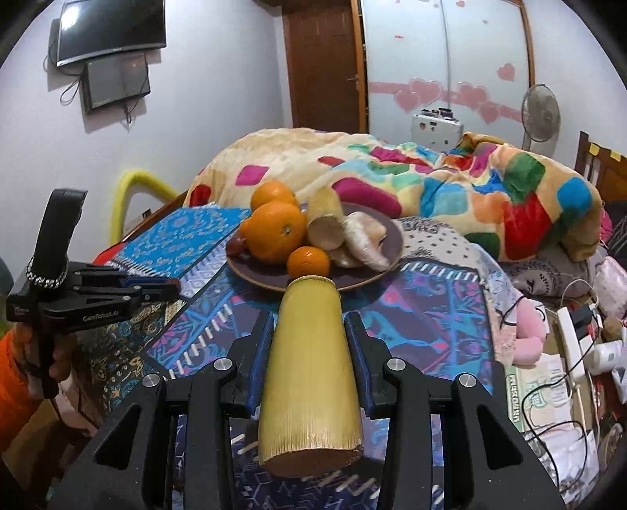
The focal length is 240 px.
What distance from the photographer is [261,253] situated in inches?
8.97

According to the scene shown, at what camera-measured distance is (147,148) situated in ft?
3.538

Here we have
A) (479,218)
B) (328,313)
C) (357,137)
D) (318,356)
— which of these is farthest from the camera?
(357,137)

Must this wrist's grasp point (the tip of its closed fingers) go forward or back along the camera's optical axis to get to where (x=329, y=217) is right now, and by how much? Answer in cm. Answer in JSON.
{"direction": "forward", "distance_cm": 7.4}

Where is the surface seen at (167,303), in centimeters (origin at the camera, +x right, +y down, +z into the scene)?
(-14.6, 4.5, 22.1)

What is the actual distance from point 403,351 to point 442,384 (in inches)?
3.93

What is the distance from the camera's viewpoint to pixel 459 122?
3.980 feet

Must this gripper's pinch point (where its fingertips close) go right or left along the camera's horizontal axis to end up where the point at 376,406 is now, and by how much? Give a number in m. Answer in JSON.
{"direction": "right", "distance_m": 0.020}

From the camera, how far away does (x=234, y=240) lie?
0.237 metres

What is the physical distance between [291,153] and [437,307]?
0.689 meters

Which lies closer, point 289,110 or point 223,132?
point 223,132

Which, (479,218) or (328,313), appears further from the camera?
(479,218)

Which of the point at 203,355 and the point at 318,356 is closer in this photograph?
the point at 318,356

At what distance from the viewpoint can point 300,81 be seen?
2.189 meters

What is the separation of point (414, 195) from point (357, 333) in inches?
18.79

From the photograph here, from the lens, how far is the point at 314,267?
0.199 meters

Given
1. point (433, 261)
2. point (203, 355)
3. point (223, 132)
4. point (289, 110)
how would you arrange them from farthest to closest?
point (289, 110) → point (223, 132) → point (433, 261) → point (203, 355)

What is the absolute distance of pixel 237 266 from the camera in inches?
9.01

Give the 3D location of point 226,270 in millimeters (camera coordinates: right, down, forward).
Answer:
(-89, 11, 258)

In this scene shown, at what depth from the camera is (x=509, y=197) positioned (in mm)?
432

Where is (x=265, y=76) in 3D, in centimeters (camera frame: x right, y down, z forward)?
(-42.5, -191.7, 197.2)

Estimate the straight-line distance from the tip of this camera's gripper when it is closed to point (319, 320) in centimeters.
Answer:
2.5

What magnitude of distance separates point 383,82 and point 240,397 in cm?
216.3

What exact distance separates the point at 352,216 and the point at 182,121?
5.262 feet

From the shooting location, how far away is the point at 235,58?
149.8 centimetres

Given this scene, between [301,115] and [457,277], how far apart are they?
281.7 centimetres

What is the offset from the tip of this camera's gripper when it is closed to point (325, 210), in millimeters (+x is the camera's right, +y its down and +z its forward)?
(15, -80, 81)
